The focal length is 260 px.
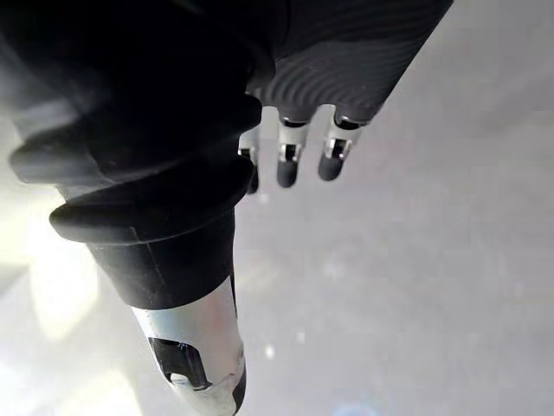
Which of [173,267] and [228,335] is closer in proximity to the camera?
[173,267]

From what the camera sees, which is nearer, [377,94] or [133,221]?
[133,221]

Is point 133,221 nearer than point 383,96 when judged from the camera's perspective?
Yes

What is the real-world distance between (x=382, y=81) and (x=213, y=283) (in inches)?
3.29

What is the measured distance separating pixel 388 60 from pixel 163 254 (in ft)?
0.267

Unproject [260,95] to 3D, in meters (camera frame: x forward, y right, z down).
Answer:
(0.092, -0.003, -0.043)

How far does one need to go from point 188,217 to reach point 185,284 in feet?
0.072

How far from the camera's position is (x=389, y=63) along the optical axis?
77mm

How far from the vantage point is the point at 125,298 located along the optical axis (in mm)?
70

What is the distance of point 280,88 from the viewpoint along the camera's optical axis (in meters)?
0.090

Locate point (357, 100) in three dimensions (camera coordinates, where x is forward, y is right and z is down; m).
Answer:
(0.098, 0.032, -0.044)

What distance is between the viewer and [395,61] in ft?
0.253

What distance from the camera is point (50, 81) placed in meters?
0.039

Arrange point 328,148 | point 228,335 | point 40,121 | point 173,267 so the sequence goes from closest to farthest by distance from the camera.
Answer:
point 40,121 < point 173,267 < point 228,335 < point 328,148

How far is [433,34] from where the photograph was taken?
0.299 meters

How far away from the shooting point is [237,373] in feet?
0.315

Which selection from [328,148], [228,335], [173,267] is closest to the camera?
[173,267]

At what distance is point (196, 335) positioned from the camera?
0.077 metres

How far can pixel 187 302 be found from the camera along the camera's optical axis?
0.071 meters

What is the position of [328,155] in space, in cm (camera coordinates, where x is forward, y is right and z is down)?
(19.0, 4.2, -4.6)

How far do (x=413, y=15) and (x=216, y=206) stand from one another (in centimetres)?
6.7
